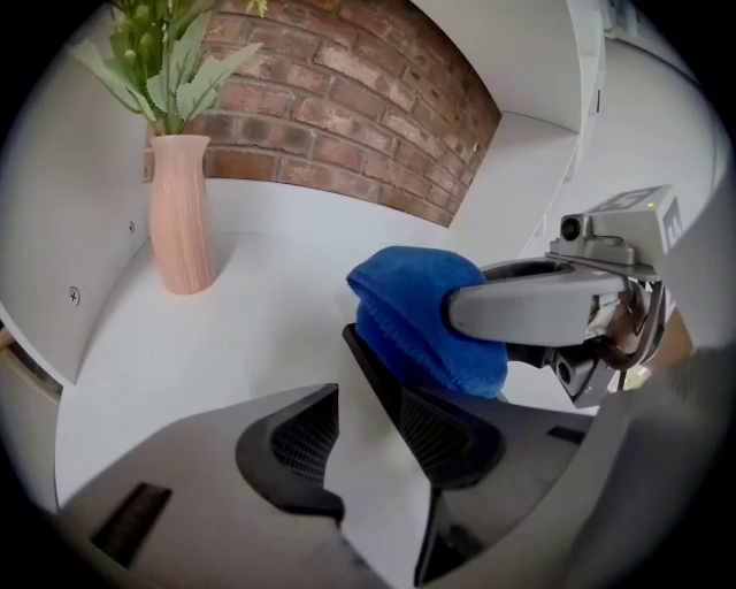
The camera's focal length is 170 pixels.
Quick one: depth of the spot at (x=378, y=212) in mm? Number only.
354
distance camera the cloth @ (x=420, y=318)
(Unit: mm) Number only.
83
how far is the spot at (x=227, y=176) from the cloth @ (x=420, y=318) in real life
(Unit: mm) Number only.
369
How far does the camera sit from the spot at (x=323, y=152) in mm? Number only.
279
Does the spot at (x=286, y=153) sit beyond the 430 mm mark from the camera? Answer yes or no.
no
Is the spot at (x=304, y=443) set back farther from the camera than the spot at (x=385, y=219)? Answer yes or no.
no
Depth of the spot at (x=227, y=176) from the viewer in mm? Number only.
217
